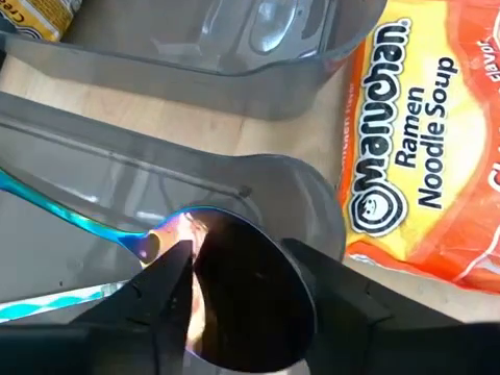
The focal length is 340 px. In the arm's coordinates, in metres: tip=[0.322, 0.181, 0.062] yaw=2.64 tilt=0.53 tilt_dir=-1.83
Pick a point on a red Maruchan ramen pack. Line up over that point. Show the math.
Red Maruchan ramen pack: pixel (436, 188)
Spot straight below the gripper: (233, 249)
Gap right in the image ≈ 0.077 m
Gap up in the image ≈ 0.024 m
Image right, in the arm's axes = (cos(yaw), sin(yaw)) = (cos(2.64), sin(2.64)) = (-0.877, 0.481)
Image up, in the arm's axes = (-sin(yaw), cos(yaw)) = (-0.481, -0.877)
Move = gap right * image right + gap up * image up = 0.077 * (-0.877, 0.481) + 0.024 * (-0.481, -0.877) = (-0.079, 0.016) m
Target = tip + move = (0.322, 0.181) + (-0.079, 0.016) = (0.243, 0.197) m
Length of the move = sqrt((-0.079)^2 + 0.016^2) = 0.081 m
Already lined up (within 0.02 m)? 0.081 >= 0.02, so no
